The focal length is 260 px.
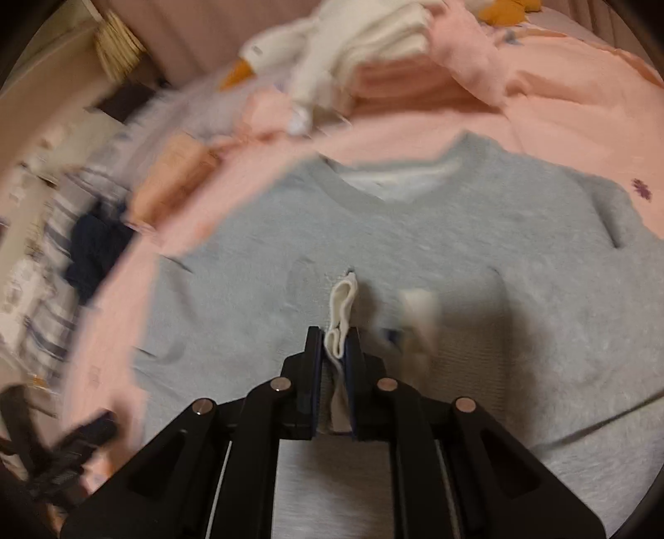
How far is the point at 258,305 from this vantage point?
184 millimetres

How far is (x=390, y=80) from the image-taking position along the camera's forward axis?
223mm

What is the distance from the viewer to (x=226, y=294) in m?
0.205

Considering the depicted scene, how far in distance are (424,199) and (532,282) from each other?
0.096 meters

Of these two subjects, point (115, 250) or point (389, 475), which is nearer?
point (389, 475)

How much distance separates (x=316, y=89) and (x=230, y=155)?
0.747ft

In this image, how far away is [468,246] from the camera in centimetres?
14.2

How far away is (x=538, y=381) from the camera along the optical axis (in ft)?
0.286

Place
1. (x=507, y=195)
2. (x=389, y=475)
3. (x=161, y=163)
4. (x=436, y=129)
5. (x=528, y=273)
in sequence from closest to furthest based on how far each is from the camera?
1. (x=389, y=475)
2. (x=528, y=273)
3. (x=507, y=195)
4. (x=436, y=129)
5. (x=161, y=163)

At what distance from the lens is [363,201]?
0.192 metres

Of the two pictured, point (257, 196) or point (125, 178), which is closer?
point (257, 196)

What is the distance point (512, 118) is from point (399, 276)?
0.703 ft

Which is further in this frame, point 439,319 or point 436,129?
point 436,129

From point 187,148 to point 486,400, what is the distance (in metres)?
0.488

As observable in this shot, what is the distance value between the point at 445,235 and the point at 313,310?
0.324 feet

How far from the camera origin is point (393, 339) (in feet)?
0.441

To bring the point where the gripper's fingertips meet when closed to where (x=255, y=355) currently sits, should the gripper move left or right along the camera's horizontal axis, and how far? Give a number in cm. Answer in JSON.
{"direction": "left", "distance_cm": 5.5}

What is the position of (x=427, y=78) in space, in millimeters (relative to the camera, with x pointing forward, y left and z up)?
(207, -104, 212)

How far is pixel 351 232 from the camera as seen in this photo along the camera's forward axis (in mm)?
183

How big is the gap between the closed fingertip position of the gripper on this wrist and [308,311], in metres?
0.041

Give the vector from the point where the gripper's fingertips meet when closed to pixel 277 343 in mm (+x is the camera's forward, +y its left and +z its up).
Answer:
(33, 38, -11)

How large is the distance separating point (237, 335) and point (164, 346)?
10.4cm

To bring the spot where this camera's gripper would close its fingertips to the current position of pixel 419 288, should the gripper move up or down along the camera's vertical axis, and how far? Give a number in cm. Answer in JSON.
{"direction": "up", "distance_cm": 2.7}

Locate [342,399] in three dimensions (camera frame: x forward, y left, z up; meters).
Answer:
(0.117, -0.005, -0.065)

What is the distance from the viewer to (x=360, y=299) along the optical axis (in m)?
0.155

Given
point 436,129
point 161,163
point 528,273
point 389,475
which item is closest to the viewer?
point 389,475

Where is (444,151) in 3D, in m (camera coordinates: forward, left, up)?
(0.195, -0.100, 0.108)
